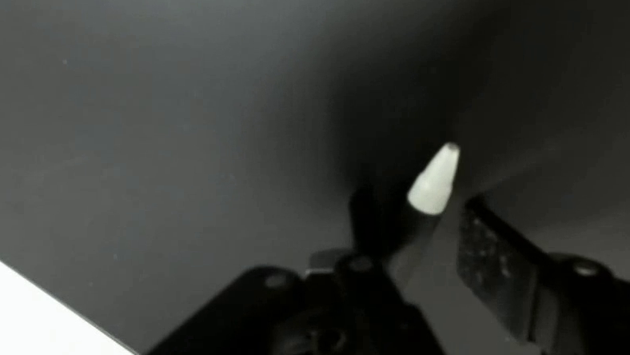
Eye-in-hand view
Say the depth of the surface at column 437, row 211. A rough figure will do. 6 in.
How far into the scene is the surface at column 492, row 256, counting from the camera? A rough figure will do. 5 in.
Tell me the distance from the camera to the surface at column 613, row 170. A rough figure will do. 6 in.
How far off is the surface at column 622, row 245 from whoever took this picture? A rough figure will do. 7 in.
